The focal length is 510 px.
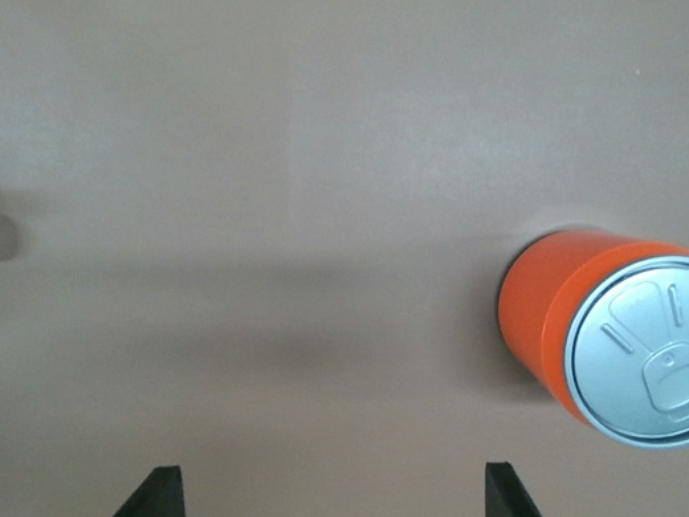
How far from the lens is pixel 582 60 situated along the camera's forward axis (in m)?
0.57

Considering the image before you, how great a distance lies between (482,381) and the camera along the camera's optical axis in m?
0.62

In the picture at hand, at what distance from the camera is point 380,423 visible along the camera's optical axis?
641 mm

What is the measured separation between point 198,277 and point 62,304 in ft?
0.58

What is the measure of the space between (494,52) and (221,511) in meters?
0.66

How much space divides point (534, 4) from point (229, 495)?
70.2cm

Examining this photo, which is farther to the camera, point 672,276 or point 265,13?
point 265,13

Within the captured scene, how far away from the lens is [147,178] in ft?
2.04

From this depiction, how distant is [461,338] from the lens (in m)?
0.62

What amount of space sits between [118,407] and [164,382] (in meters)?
0.07

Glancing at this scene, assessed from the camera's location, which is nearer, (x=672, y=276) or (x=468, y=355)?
(x=672, y=276)

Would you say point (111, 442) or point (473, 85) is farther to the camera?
point (111, 442)

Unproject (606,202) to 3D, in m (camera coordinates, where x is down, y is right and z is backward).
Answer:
(-0.066, 0.307, -0.588)

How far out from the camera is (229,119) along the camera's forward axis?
23.90 inches

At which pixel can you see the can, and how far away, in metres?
(637, 347), 0.404 metres

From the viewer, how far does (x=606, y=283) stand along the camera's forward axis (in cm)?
40.0

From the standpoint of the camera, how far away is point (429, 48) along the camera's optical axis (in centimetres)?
58.2

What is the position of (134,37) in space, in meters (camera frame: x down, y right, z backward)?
(-0.250, -0.238, -0.603)
